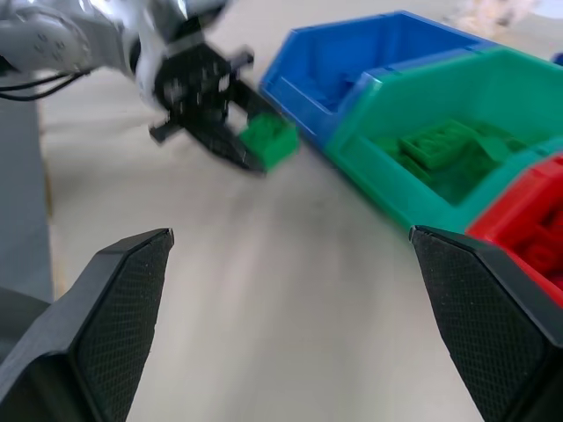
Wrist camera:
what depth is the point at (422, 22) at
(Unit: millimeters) 341mm.
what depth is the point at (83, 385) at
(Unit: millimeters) 56mm.
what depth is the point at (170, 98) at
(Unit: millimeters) 239mm.
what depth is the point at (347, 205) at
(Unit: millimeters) 268mm.
